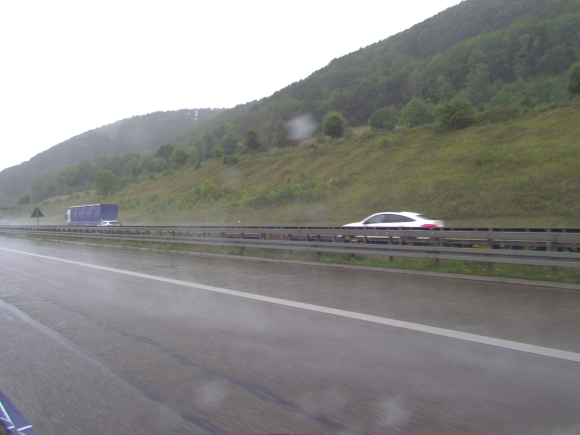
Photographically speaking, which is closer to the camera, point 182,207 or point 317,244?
point 317,244

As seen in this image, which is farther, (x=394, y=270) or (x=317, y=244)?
(x=317, y=244)

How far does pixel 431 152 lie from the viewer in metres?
48.8

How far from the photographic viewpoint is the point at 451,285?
9.45 metres

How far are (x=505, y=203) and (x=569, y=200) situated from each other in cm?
402

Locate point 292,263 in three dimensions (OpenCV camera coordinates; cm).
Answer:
(8, 159, 1287)

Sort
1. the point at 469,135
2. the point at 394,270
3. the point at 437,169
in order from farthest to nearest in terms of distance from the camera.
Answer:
the point at 469,135, the point at 437,169, the point at 394,270

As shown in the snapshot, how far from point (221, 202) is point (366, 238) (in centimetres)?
5122

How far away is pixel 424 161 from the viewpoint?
46.1 m

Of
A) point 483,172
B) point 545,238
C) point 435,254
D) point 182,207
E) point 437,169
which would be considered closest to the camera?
point 545,238

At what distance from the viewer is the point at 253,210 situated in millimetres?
51193

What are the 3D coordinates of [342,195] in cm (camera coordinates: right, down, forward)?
(658, -275, 4580)

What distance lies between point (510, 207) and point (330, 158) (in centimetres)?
3757

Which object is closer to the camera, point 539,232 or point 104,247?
point 539,232

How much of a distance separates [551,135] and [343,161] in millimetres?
27465

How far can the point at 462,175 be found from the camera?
38443 millimetres

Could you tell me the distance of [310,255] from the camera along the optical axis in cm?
1299

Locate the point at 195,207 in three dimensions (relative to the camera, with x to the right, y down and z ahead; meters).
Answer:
(-16.63, -1.75, 62.86)

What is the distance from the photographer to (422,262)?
10.1m

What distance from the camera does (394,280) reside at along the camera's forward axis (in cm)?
1050

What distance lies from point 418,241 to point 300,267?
4044mm

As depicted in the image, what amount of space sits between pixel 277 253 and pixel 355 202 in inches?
1134

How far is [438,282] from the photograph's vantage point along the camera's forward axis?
31.8ft
